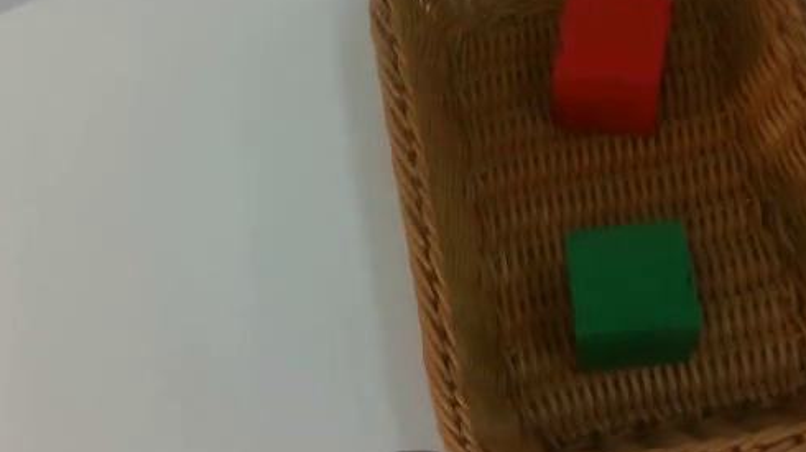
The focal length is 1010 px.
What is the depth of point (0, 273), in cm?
52.3
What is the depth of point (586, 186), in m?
0.491
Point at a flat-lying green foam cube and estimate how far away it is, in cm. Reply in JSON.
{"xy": [635, 306], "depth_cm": 40.9}
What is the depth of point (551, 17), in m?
0.532
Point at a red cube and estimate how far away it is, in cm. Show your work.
Location: (614, 28)
Edges: (558, 52), (662, 66)
Span in the image = √((662 − 558)² + (66 − 52)²) = 105 px
Actual span ≈ 4.7 cm
Depth = focal length × actual span / span in the image = 1010 × 4.7 / 105 = 45.2 cm
